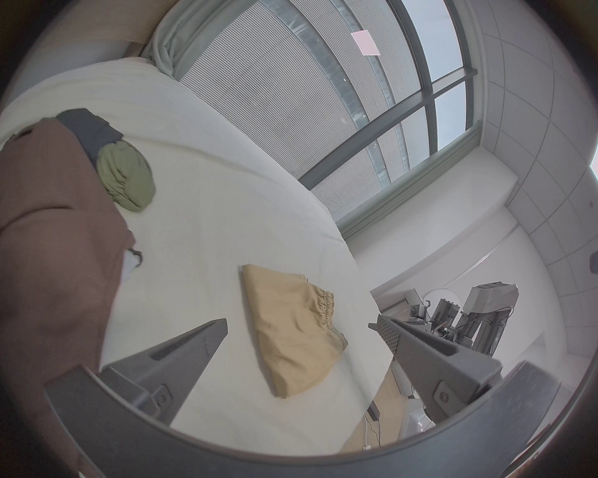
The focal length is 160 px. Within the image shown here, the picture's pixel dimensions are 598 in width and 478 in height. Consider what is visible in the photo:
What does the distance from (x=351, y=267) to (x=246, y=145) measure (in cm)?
100.7

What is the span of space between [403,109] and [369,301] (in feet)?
5.497

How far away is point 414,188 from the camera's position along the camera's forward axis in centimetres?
170.7

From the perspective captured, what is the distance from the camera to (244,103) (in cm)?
85.4

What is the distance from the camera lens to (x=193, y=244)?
9.80 inches

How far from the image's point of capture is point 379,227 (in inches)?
79.68

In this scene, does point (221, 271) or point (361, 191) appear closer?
point (221, 271)

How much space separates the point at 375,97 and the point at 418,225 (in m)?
1.526

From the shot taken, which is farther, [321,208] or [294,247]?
[321,208]

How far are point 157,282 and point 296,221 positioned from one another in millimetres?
596

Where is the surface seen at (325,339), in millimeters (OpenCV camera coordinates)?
(57, 219, 316)

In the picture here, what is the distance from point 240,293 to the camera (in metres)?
0.273

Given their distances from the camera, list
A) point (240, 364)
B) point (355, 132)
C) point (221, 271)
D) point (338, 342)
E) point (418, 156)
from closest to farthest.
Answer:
point (240, 364), point (221, 271), point (338, 342), point (355, 132), point (418, 156)

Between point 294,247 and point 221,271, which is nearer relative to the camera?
point 221,271

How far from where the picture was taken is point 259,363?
0.710 ft

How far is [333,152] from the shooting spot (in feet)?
4.516

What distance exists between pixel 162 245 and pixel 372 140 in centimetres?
162.2

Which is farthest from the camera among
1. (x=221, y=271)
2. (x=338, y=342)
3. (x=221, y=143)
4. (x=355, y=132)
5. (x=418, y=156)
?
(x=418, y=156)

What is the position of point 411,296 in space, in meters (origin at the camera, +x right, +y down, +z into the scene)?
(1.557, 0.793, 1.890)

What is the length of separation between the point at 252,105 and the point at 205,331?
4.234ft

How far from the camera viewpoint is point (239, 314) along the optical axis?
0.807ft

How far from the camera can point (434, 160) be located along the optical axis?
1.434 meters

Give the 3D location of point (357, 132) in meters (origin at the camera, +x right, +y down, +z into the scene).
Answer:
(0.539, -0.988, 1.273)
